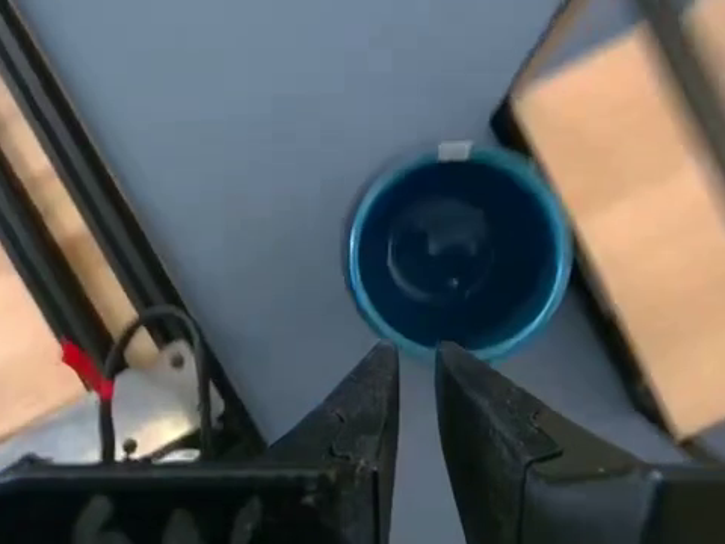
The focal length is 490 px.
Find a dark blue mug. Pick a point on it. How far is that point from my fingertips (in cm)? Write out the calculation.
Where the fingertips would meet: at (418, 362), depth ≈ 11.0 cm
Dark blue mug: at (456, 248), depth ≈ 28.9 cm
Forward = object depth - fingertip depth = 28.9 - 11.0 = 17.9 cm
Right of the fingertips ≈ 3.9 cm
Down from the fingertips ≈ -3.5 cm
Total distance = √(forward² + right² + down²) = √(17.9² + 3.9² + (-3.5)²) = 18.7 cm
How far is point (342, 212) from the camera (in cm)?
29.7
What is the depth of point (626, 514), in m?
0.041
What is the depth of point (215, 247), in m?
0.304
